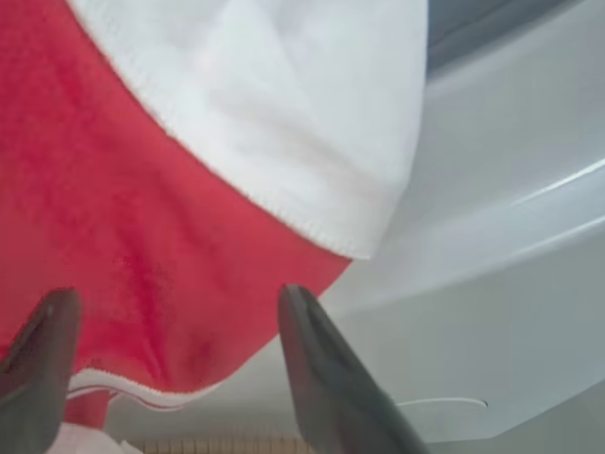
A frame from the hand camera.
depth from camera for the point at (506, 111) About 167 millimetres.
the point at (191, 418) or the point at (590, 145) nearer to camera The closer one is the point at (590, 145).
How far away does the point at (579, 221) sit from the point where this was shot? Estimated at 193 millimetres.
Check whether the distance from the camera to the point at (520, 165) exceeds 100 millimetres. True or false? true
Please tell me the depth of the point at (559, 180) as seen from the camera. Roughly 190 millimetres.
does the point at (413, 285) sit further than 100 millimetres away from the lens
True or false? true
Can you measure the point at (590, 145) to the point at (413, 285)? approx 72 millimetres
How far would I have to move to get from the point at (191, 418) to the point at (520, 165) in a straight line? ~198 millimetres
